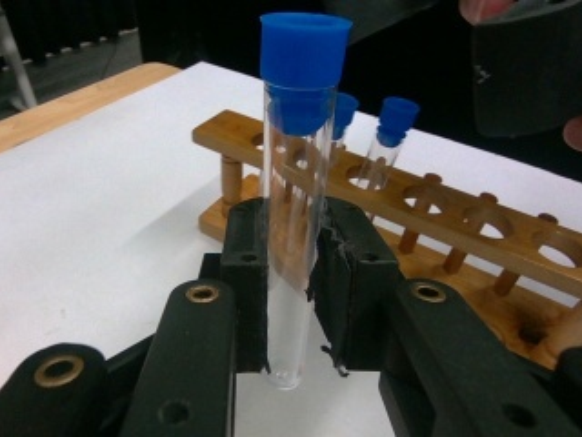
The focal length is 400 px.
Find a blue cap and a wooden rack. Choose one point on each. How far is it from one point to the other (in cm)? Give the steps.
Blue cap: pixel (401, 110), depth ≈ 18.3 cm
Wooden rack: pixel (579, 268), depth ≈ 16.5 cm
Offset in the image plane ≈ 9.9 cm
Depth offset = 18.3 - 16.5 = 1.8 cm
Total distance = √(offset in the image plane² + depth offset²) = √(9.9² + 1.8²) = 10.1 cm
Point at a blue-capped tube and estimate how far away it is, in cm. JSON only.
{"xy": [304, 37], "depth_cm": 5.8}
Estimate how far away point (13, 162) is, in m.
0.35
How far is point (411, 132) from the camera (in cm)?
42.4
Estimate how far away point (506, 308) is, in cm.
23.6
